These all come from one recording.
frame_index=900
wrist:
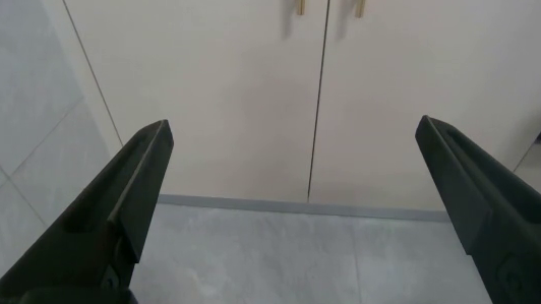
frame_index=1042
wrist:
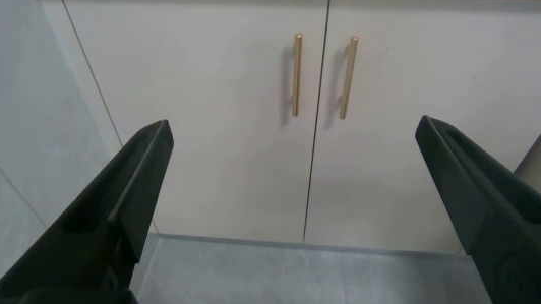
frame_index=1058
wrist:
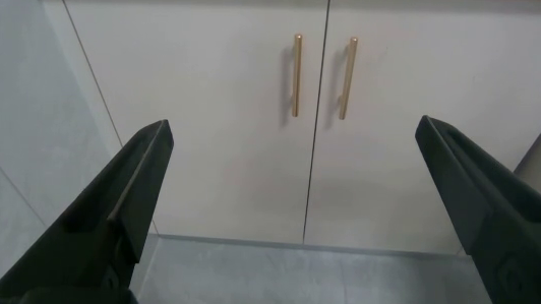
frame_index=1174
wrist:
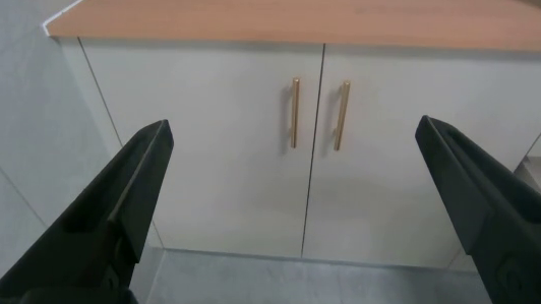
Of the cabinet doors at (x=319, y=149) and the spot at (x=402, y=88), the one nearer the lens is the spot at (x=402, y=88).
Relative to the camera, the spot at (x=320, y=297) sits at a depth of 98 centimetres.
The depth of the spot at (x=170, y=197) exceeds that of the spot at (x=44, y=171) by 26 centimetres.
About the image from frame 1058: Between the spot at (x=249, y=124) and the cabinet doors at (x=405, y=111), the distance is 28 centimetres.
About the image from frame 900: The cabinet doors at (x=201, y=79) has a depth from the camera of 57 centimetres.
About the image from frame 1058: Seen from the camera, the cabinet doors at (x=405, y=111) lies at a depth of 57 centimetres.
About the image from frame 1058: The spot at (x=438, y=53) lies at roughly 49 centimetres from the camera.
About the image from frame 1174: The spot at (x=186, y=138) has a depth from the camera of 66 centimetres.
